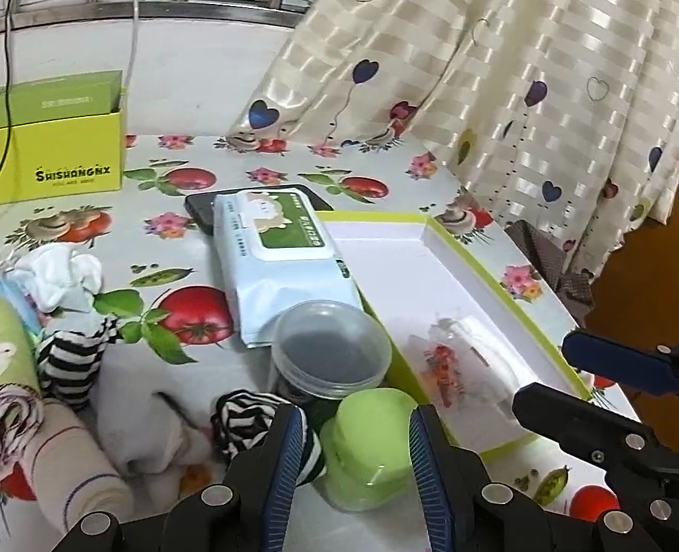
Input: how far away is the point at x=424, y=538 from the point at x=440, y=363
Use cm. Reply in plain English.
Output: The direct distance between the point at x=440, y=363 and the point at x=424, y=538 works out to 12.4 centimeters.
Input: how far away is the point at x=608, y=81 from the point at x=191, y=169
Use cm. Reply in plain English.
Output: The direct distance between the point at x=191, y=169 and the point at x=608, y=81 works out to 78.7 centimeters.
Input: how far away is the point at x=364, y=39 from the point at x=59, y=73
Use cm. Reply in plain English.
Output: The direct distance between the point at x=59, y=73 and the point at x=364, y=39 works out to 46.0 centimeters.
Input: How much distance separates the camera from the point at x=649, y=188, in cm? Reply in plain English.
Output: Looking through the camera, the point at x=649, y=188 is about 76.4 centimeters away.
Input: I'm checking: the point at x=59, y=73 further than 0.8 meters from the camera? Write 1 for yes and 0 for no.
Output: 0
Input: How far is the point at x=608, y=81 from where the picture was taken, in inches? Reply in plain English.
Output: The range from the camera to the point at x=608, y=81 is 24.9 inches.
